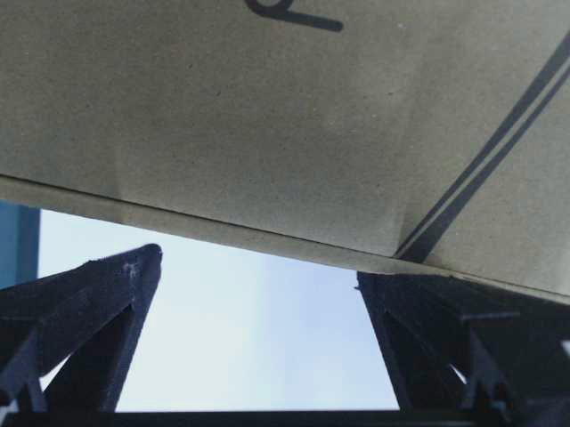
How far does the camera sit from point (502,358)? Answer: 8.7cm
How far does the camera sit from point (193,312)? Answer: 29.8cm
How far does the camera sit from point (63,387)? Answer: 12.6cm
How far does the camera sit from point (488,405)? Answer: 8.6cm
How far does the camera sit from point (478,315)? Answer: 9.4cm
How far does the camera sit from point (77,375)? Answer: 12.8cm
